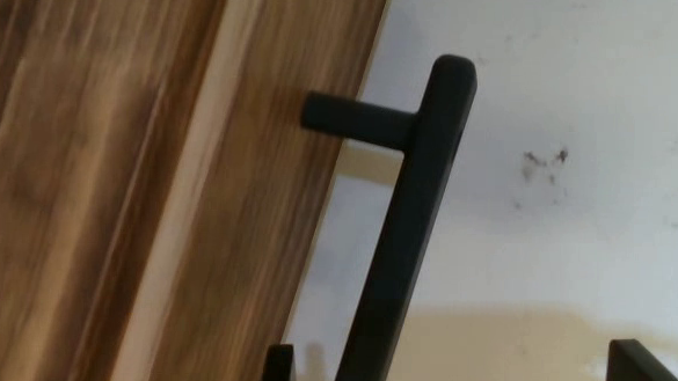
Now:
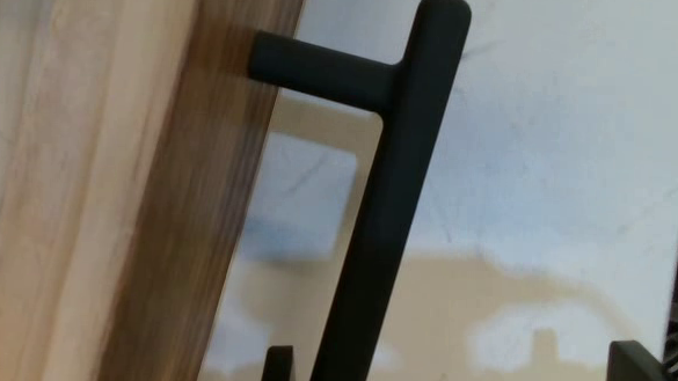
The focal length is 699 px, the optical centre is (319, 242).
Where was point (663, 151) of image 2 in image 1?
out of view
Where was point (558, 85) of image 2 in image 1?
out of view
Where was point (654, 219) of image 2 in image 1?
out of view
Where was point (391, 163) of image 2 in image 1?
moved
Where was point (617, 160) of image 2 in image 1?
out of view
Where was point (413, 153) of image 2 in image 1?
moved
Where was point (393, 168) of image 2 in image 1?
moved
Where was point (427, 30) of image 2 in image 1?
moved
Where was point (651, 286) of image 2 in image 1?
out of view
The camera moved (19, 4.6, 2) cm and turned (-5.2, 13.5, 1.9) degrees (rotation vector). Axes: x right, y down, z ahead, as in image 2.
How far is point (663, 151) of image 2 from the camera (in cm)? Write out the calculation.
Match in image 1: out of view, so can't triangulate
Depth ≈ 25.2 cm
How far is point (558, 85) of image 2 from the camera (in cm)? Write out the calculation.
Match in image 1: out of view, so can't triangulate
Depth ≈ 25.3 cm
